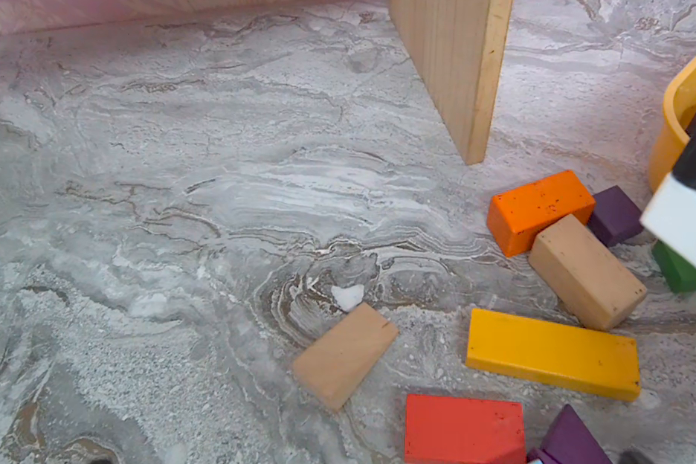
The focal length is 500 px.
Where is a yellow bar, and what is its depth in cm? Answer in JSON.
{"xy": [573, 358], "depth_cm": 27.3}
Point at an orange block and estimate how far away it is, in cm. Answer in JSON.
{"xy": [523, 210], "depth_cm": 31.5}
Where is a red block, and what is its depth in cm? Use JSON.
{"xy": [464, 433], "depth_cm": 25.4}
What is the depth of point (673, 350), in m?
0.288
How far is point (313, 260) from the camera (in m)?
0.336
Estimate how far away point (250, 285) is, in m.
0.328
